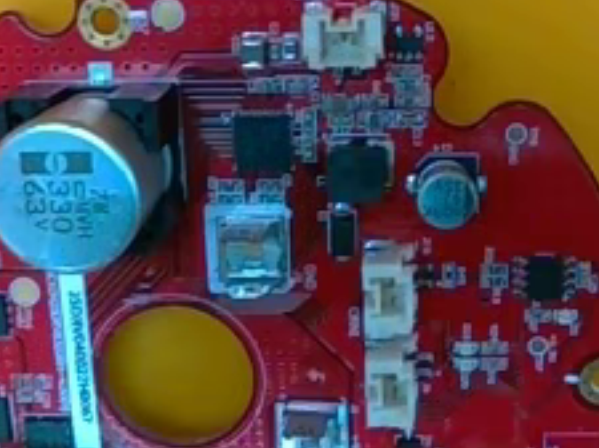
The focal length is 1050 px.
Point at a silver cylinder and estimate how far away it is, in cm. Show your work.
Location: (67, 188)
Edges: (11, 251), (126, 125)
Size in pixels = sqrt((126 - 11)^2 + (251 - 125)^2) = 171 px
True size: about 1.7 cm
Distance from the camera = focal length * true size / size in pixels = 1050 * 1.7 / 171 = 10.4 cm
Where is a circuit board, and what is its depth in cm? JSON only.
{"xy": [432, 358], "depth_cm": 12.1}
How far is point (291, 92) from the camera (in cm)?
11.4
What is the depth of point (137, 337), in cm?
12.5
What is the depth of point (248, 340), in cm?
12.2
